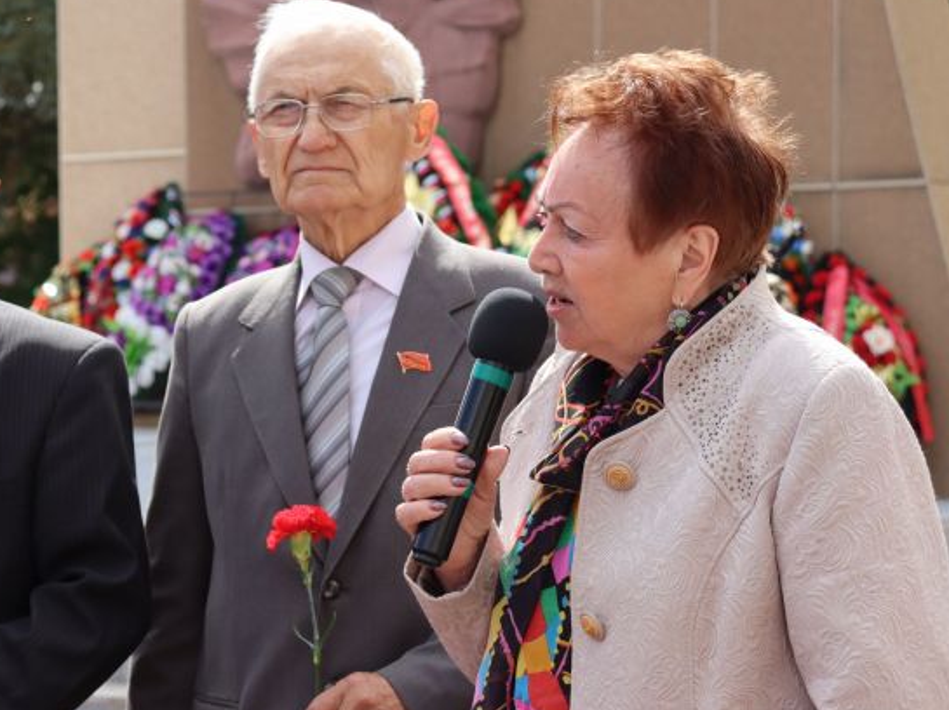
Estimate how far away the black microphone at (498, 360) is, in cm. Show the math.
Edges: (524, 290), (416, 563)
True size across the view ≈ 42.0 cm
Apparent size = √((524 − 416)² + (563 − 290)²) = 294 px
Focal length ≈ 1700 px
Depth = focal length × true size / apparent size = 1700 × 42.0 / 294 = 242.9 cm
